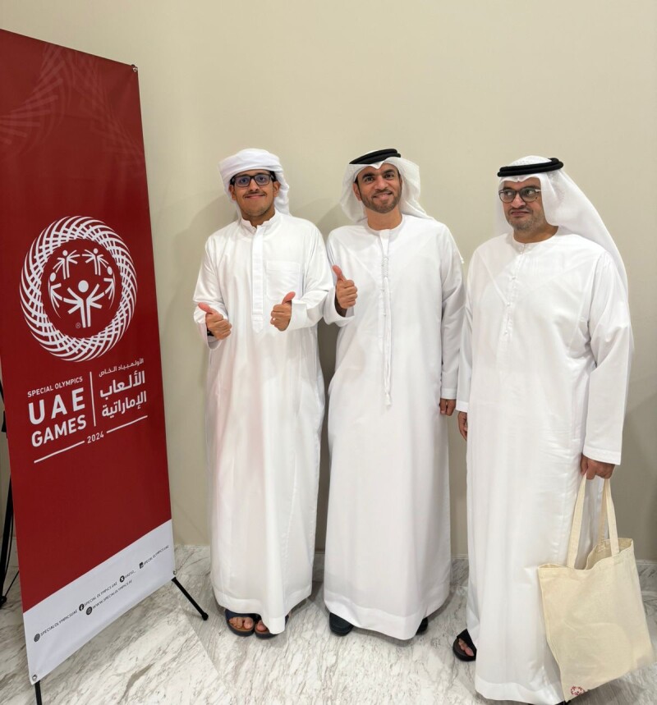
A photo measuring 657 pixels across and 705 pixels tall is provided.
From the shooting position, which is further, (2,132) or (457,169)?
(457,169)

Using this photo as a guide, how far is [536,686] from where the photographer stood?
2012mm

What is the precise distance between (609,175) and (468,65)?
0.78 metres

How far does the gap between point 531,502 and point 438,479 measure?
54cm

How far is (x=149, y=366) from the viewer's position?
95.0 inches

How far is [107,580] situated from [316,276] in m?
1.45

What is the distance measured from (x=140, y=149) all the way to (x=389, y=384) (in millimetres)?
1370

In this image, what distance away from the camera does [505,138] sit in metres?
2.57

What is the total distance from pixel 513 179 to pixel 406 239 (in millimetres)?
519

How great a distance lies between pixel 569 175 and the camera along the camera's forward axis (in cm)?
256

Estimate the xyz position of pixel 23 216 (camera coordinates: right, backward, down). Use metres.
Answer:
(-0.99, -1.90, -0.44)

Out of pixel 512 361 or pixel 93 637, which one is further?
pixel 93 637

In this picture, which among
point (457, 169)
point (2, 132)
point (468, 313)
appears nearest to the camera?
point (2, 132)

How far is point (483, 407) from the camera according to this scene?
2.05m

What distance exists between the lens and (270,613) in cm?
238

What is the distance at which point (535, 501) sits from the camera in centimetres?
194

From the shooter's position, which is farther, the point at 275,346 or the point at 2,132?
the point at 275,346

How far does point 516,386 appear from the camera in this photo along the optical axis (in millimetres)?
1960

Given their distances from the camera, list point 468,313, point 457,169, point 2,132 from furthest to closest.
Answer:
point 457,169 > point 468,313 > point 2,132

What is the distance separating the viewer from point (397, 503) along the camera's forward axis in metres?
2.34

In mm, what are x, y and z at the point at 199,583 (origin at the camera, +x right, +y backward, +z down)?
(-629, -2840, 1122)

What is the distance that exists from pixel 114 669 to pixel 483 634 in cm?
143

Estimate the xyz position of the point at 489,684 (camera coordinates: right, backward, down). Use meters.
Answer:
(0.56, -2.04, 1.16)
